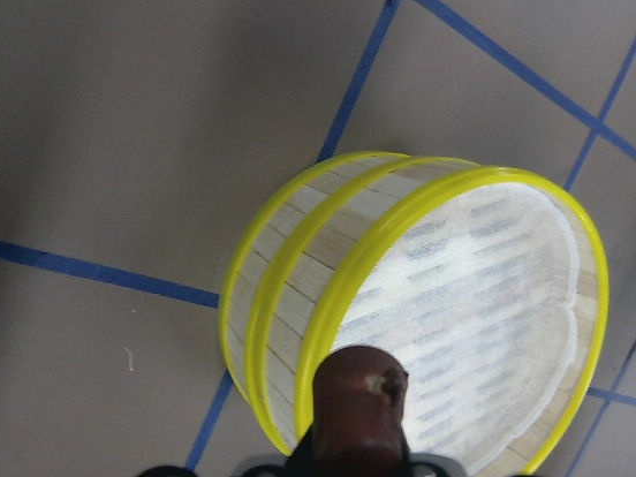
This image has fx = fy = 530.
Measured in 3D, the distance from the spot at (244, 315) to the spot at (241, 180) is 9 centimeters.
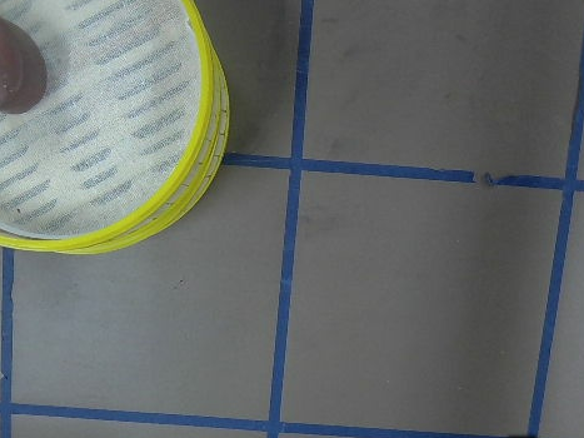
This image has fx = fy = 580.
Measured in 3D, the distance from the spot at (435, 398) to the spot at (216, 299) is 22 centimeters.
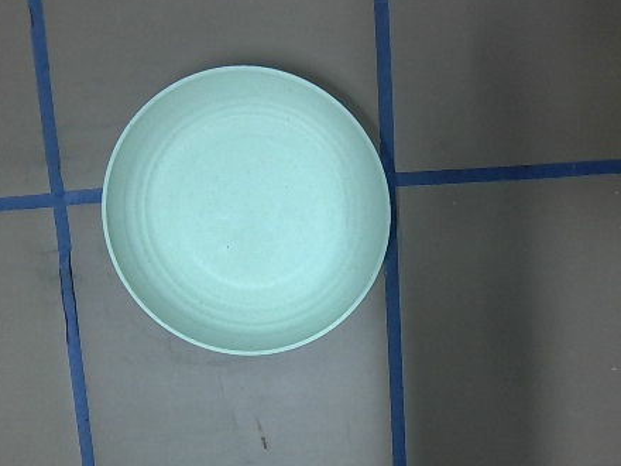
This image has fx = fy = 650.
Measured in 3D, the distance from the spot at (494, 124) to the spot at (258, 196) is 17 centimeters.
